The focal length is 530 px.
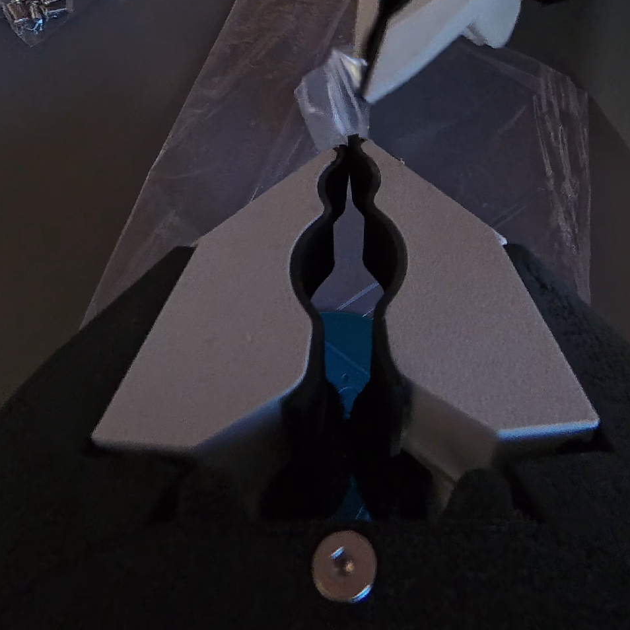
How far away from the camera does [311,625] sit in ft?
0.17

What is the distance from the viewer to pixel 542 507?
63 millimetres

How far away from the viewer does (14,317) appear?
183 mm

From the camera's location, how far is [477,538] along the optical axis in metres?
0.06

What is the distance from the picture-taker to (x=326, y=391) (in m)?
0.18

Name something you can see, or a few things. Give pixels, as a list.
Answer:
- clear plastic bag [244, 111]

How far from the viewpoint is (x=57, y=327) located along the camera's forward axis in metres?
0.18
